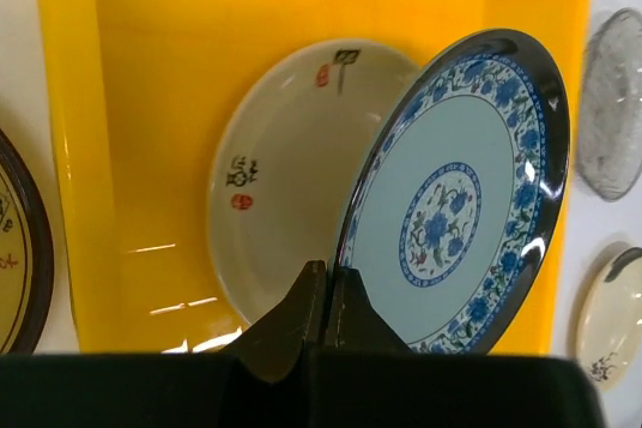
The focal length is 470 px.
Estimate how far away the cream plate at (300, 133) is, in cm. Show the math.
Physical size ≈ 12.6 cm
Edge pixels: (230, 299), (349, 39)
Apparent size = √((349 − 230)² + (299 − 39)²) = 286 px
Distance = focal length × physical size ÷ apparent size = 470 × 12.6 ÷ 286 = 20.7 cm
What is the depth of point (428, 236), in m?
0.194
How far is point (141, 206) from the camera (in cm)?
18.2
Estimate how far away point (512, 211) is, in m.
0.223
